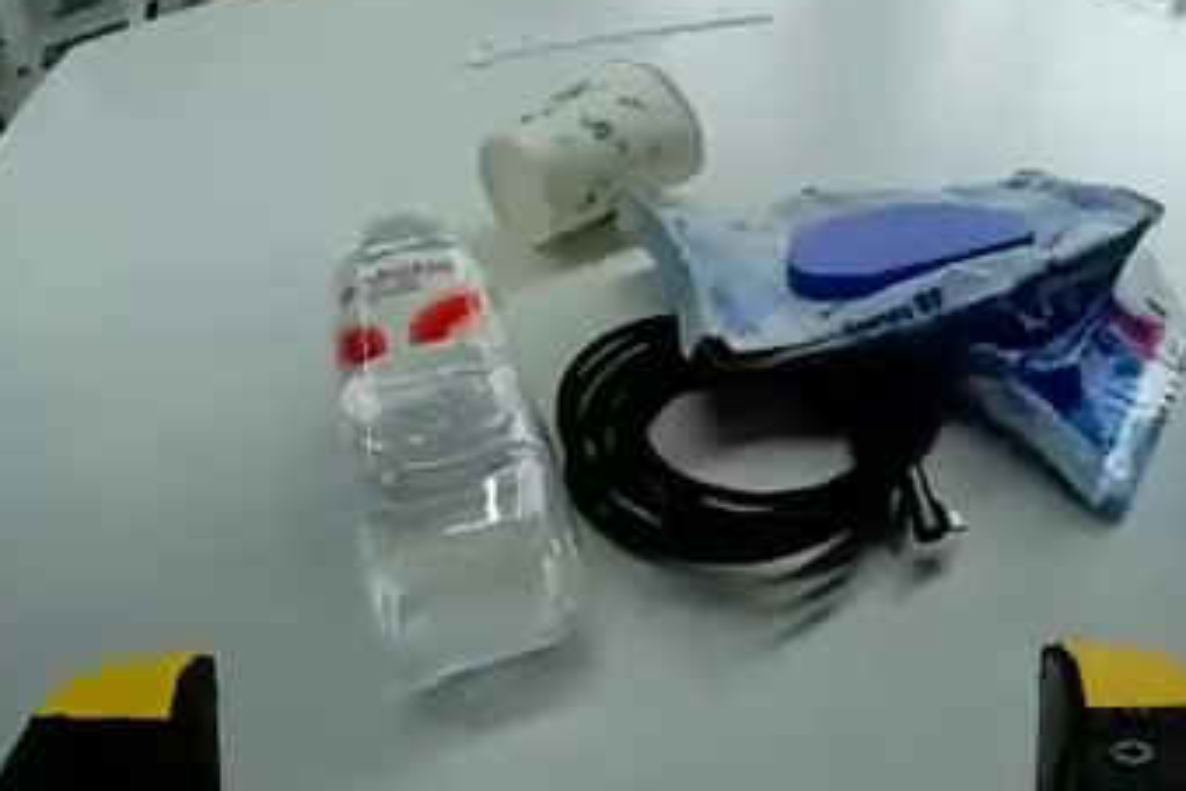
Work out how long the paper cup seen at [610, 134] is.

Around 9.6 centimetres long.

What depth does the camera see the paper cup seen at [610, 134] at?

It's about 30.2 centimetres away.

